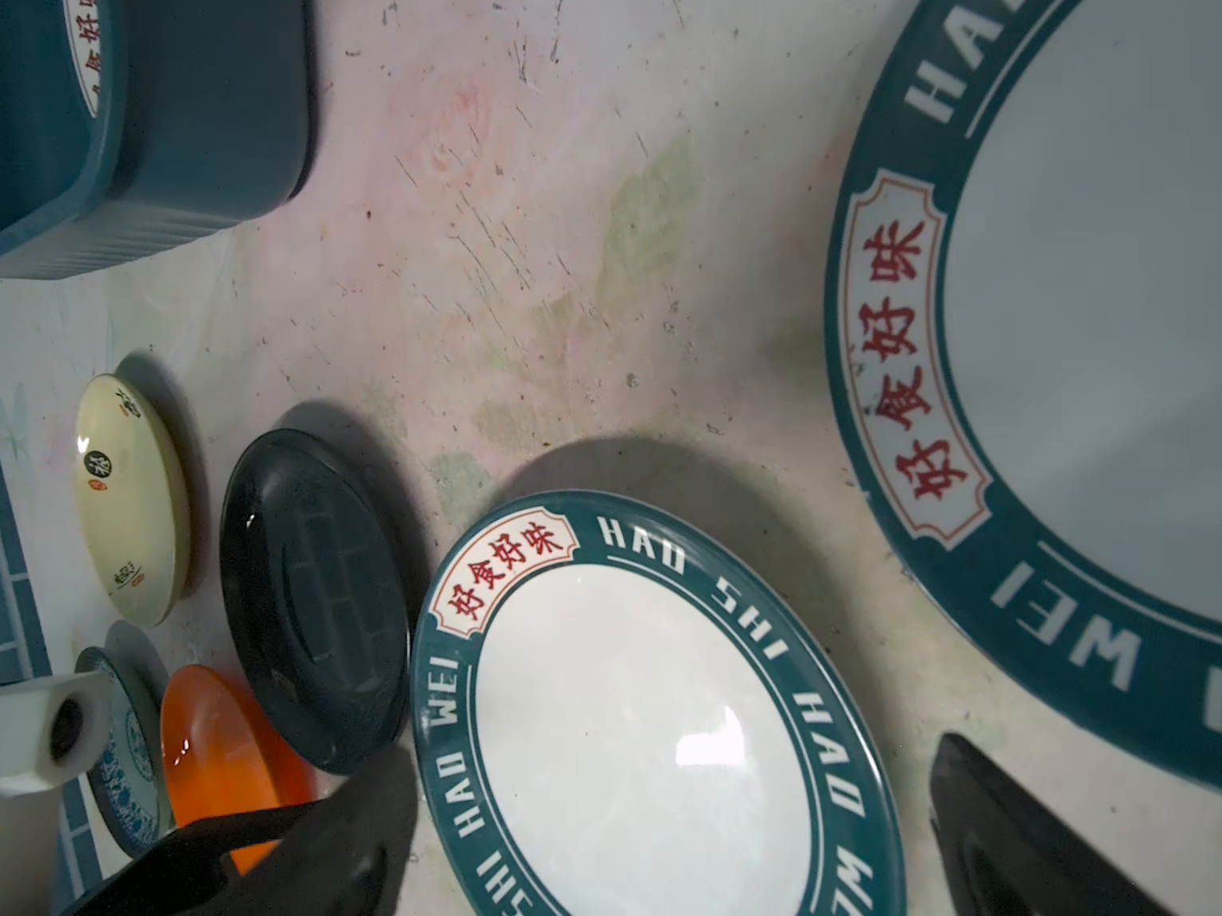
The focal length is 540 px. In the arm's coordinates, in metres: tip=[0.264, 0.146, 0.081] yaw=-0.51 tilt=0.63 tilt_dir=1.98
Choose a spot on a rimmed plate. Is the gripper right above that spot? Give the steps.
Rimmed plate: at (649, 761)
Going straight down, the gripper lands at: (769, 640)
Error right in the picture ≈ -0.047 m
Error up in the picture ≈ -0.056 m
Picture right, in the arm's axes = (cos(yaw), sin(yaw)) = (cos(-0.51), sin(-0.51)) = (0.873, -0.488)
Picture up, in the arm's axes = (-sin(yaw), cos(yaw)) = (0.488, 0.873)
Move = error right * picture right + error up * picture up = -0.047 * (0.873, -0.488) + (-0.056) * (0.488, 0.873) = (-0.068, -0.026) m
Target = tip + move = (0.264, 0.146) + (-0.068, -0.026) = (0.196, 0.120) m
Distance to move = sqrt((-0.068)^2 + (-0.026)^2) = 0.073 m
Lined up (within 0.02 m)? 0.073 >= 0.02, so no
